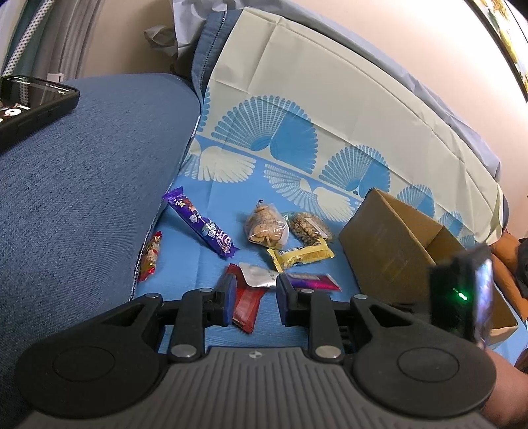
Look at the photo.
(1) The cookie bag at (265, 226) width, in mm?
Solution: Roughly 66mm
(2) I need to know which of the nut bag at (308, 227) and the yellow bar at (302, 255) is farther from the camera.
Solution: The nut bag
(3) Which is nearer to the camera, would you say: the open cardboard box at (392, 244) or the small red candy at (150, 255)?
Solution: The small red candy
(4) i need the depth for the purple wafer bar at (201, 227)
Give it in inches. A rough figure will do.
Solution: Roughly 12in
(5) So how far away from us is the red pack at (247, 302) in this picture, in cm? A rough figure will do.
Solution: Roughly 25cm
